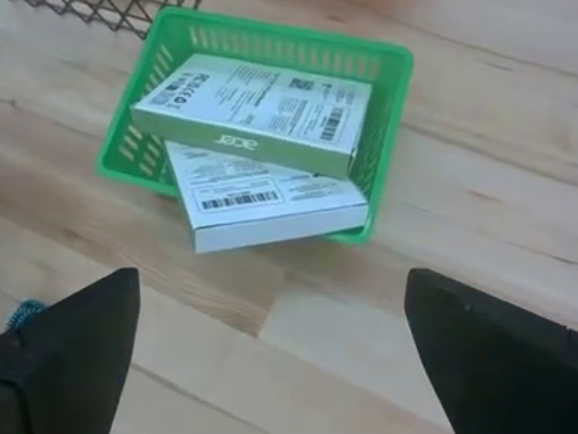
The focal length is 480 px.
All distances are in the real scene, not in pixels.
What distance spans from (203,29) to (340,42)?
8.2 centimetres

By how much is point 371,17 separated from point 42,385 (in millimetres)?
331

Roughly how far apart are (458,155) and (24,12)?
338 millimetres

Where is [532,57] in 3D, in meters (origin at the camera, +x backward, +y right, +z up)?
(-0.322, 0.152, 0.100)

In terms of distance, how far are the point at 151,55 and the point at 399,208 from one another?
0.173m

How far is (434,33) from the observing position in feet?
1.085

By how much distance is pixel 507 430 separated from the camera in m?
0.081

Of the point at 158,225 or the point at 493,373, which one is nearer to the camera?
the point at 493,373

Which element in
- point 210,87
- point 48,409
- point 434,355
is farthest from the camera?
point 210,87

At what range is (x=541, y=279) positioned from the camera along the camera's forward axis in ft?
0.933

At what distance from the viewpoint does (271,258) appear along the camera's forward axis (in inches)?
11.59

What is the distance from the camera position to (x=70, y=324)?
73 mm

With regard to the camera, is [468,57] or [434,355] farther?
[468,57]

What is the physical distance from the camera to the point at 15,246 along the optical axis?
0.999 ft

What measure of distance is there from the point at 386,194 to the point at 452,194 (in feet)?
0.122

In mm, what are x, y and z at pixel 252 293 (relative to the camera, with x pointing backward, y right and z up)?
(-289, -22, -45)

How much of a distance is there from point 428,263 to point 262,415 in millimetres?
126

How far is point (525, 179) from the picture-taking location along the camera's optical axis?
0.300 metres

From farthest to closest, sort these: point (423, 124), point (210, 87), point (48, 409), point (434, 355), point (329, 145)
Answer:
point (423, 124) > point (210, 87) > point (329, 145) > point (434, 355) > point (48, 409)

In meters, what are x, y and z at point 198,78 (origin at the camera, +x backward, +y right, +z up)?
(-0.279, -0.053, 0.081)

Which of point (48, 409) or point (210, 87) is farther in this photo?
point (210, 87)

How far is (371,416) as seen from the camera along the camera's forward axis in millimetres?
269

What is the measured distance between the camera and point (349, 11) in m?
0.340
